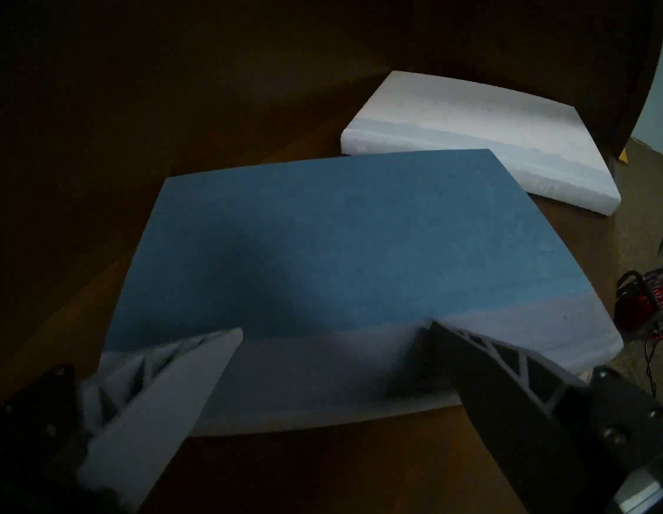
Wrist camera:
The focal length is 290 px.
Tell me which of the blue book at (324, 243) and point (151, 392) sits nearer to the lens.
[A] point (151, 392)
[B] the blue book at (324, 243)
[A]

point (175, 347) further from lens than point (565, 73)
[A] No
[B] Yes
[A]

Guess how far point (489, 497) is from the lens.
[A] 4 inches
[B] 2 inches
[A]

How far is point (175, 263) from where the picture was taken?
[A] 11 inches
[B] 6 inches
[B]

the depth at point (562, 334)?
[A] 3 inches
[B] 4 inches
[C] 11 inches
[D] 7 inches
[B]

